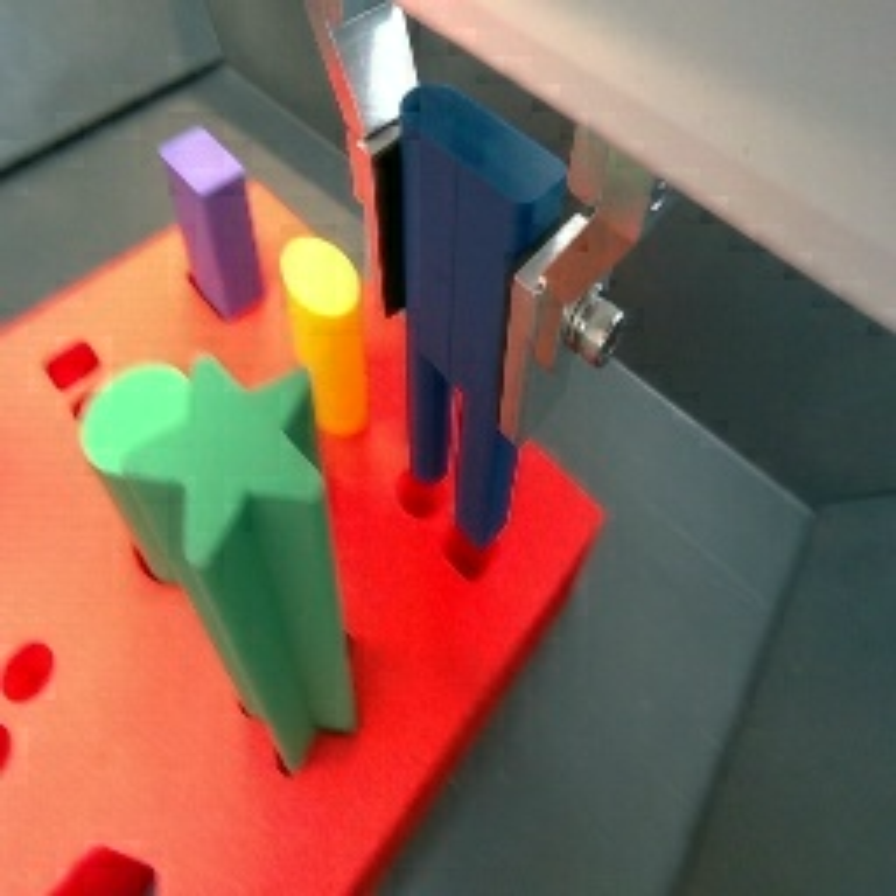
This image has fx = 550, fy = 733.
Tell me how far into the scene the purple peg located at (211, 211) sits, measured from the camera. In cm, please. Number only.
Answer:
21.6
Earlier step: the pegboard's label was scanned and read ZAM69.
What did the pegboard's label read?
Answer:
The pegboard's label read ZAM69.
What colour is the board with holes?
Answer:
The board is red.
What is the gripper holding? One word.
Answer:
Peg
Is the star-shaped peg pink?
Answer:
No, the star-shaped peg is green.
